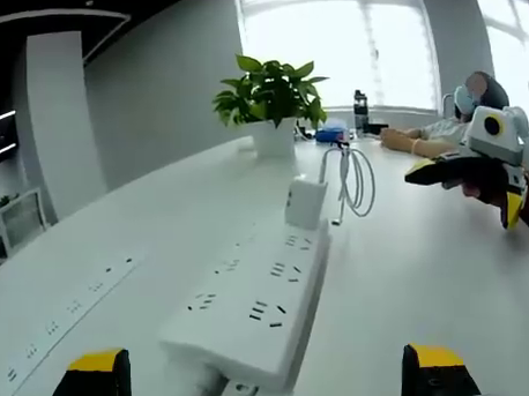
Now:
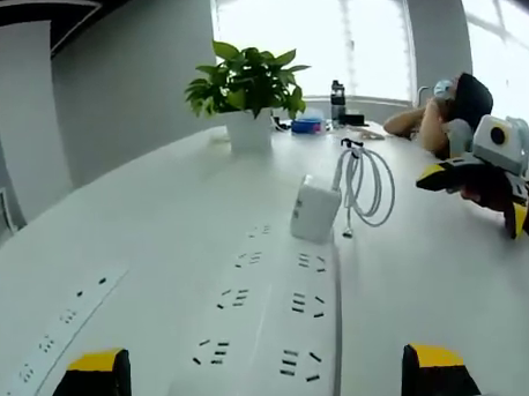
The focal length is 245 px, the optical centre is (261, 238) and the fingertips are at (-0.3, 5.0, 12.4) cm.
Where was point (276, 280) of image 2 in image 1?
[264, 253]
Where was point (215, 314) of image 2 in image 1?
[210, 277]
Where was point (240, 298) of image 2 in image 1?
[233, 265]
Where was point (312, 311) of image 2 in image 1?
[288, 276]
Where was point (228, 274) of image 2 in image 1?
[228, 251]
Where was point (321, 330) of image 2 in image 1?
[292, 292]
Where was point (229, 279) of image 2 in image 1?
[227, 254]
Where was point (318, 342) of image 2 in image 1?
[287, 300]
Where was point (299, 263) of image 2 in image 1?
[286, 242]
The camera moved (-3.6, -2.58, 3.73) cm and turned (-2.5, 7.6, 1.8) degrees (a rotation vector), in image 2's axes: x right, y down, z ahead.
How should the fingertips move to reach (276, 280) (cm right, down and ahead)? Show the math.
Same point in image 1: (264, 253)
Lens distortion: small
Without the rotation = (264, 253) rotated by (2.5, -7.6, -1.8) degrees = (232, 243)
Disparity in x = 232 - 276 = -44 px
Pixels from centre = 232 - 261 = -29 px
Depth = (focal length · move right - pixels from centre · move ahead) / disparity = (245 · (-3.6) - (-29) · 3.73) / (-44) = (-882 - (-108.17)) / (-44) = -773.83 / (-44) = 17.6 cm
Right of the camera = (x - centre x) · depth / focal length = (276 - 261) · 17.6 / 245 = 1.1 cm
Down from the camera = (y - centre y) · depth / focal length = (280 - 238) · 17.6 / 245 = 3.0 cm
From the fingertips = (right, down, depth) - fingertips = (1.1, 3.0, 17.6) - (-0.3, 5.0, 12.4) = (1.4, -2.0, 5.2) cm
If I closed now, would that point be between the fingertips? no
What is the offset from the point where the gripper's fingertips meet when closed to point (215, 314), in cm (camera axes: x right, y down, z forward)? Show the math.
Same point in image 1: (210, 277)
Lens distortion: small
Without the rotation = (210, 277) rotated by (2.5, -7.6, -1.8) degrees = (177, 269)
Disparity in y = 269 - 314 = -45 px
Pixels from centre = 269 - 238 = 31 px
Depth = (focal length · move down - pixels from centre · move ahead) / disparity = (245 · (-2.58) - 31 · 3.73) / (-45) = (-632.1 - 115.63) / (-45) = -747.73 / (-45) = 16.6 cm
Right of the camera ≈ -3.3 cm
Down from the camera ≈ 5.4 cm
From the fingertips = (right, down, depth) - fingertips = (-3.3, 5.4, 16.6) - (-0.3, 5.0, 12.4) = (-3.0, 0.4, 4.2) cm
If I closed now, would that point be between the fingertips? no
